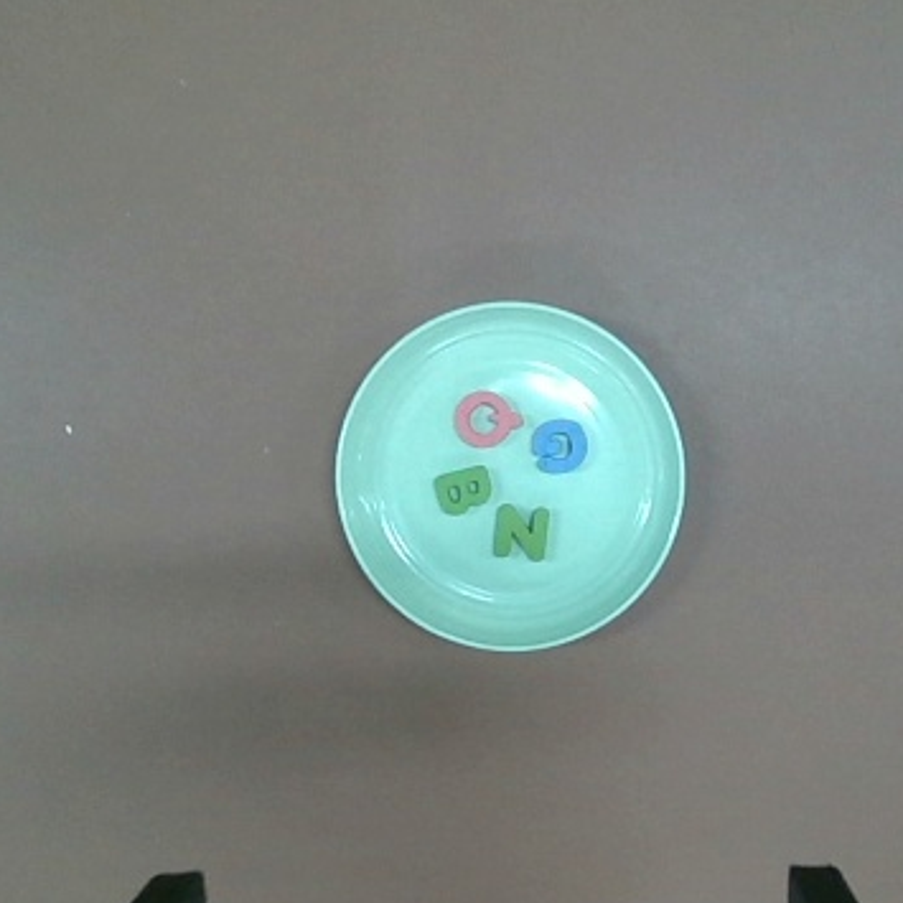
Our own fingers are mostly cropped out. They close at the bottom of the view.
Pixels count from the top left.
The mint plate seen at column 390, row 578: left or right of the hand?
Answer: left
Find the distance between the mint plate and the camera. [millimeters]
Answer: 571 millimeters
